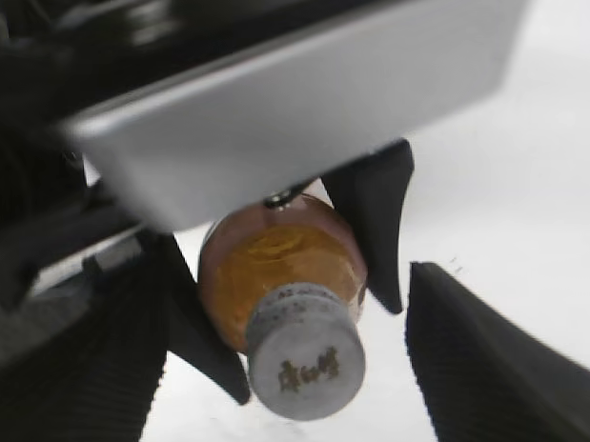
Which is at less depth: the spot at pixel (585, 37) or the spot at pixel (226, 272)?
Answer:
the spot at pixel (226, 272)
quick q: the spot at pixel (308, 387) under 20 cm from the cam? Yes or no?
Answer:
yes
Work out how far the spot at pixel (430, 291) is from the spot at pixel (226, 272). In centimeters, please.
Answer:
roughly 6.7 cm
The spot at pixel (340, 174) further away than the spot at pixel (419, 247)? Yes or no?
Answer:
no
